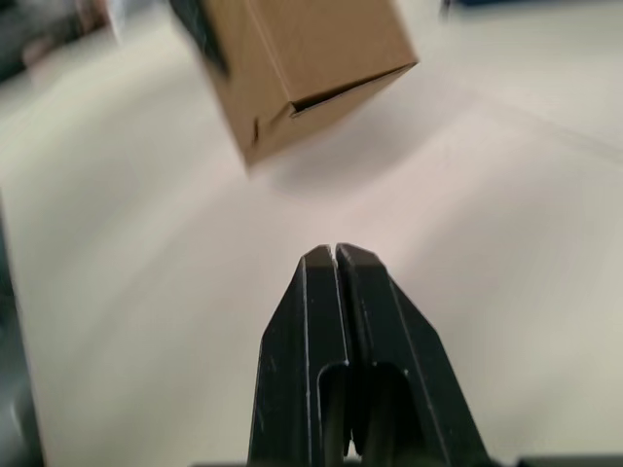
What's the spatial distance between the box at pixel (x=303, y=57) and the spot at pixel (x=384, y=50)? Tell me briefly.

It's about 0.038 metres.

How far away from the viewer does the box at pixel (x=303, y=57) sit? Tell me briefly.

I'd estimate 0.147 metres.

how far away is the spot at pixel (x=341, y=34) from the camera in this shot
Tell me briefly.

The camera is 0.154 metres from the spot at pixel (x=341, y=34).

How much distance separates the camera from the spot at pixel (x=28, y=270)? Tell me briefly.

About 0.283 metres.

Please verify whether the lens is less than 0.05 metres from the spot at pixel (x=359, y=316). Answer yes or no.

no

